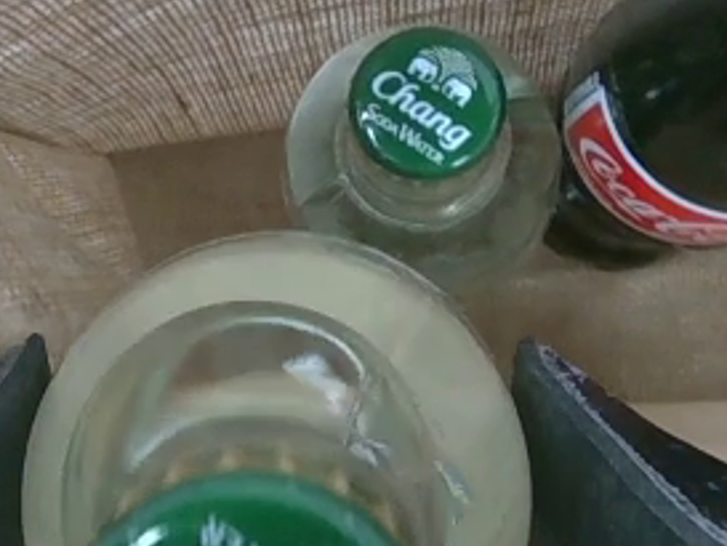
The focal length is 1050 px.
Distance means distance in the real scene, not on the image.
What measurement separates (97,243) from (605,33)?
5.59 inches

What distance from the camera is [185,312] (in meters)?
0.12

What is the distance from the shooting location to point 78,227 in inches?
10.38

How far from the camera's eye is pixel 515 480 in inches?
4.81

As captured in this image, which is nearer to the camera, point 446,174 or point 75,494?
point 75,494

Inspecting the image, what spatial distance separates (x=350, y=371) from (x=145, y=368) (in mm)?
22

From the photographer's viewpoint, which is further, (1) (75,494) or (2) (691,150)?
(2) (691,150)

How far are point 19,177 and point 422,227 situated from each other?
0.317 ft

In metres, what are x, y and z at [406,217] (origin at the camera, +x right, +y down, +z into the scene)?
(0.008, -0.011, 0.203)

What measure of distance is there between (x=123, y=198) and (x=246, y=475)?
0.25 meters

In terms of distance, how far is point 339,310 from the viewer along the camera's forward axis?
0.12m

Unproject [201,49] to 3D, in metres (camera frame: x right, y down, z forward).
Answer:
(-0.042, -0.058, 0.266)

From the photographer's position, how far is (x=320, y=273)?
0.395 ft

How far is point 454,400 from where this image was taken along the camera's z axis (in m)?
0.12

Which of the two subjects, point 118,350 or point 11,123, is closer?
point 118,350

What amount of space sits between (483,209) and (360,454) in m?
0.12

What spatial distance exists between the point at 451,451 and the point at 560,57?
20.8 centimetres

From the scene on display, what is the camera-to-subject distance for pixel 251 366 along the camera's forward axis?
0.11 meters

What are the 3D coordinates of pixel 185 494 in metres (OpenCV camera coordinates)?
(-0.015, 0.018, 0.087)

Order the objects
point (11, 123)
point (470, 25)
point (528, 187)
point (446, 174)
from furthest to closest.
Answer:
point (470, 25) > point (11, 123) > point (528, 187) > point (446, 174)

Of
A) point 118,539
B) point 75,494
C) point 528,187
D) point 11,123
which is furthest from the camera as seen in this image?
point 11,123

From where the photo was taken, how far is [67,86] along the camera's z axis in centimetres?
24.9

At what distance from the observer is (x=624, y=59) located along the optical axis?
0.630ft
